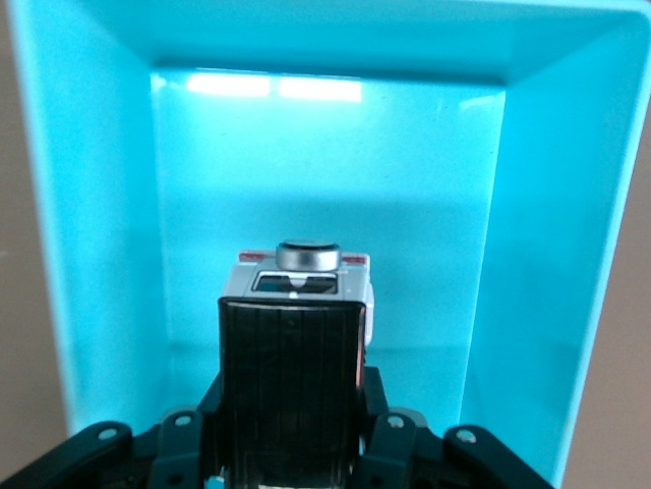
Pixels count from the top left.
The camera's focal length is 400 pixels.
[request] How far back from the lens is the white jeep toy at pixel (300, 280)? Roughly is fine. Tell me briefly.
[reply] About 127 mm.
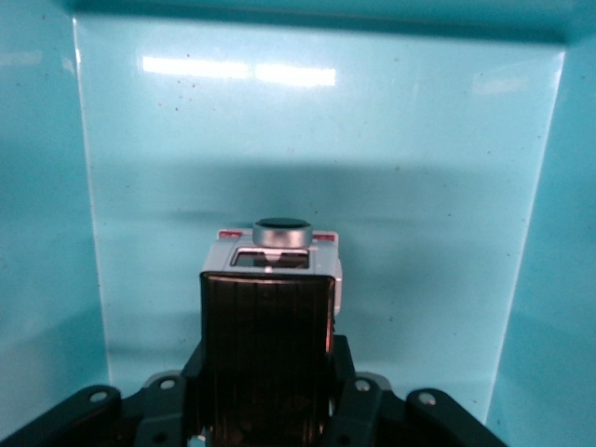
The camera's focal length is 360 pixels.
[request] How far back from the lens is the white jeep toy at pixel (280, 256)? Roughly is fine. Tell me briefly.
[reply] About 128 mm.
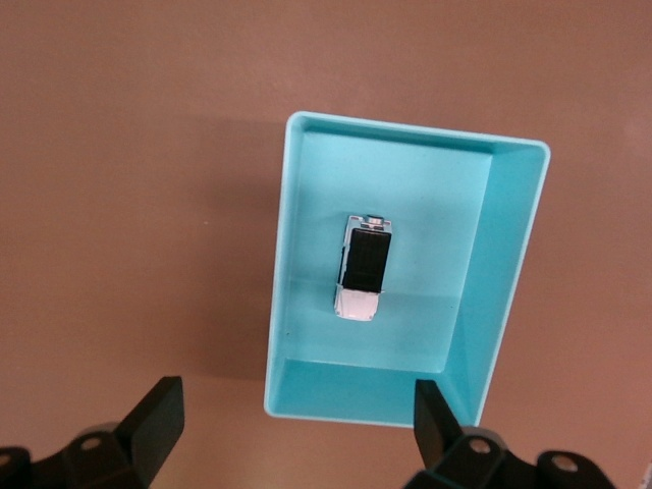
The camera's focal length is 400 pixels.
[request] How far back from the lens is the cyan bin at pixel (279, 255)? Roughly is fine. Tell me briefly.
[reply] About 378 mm.
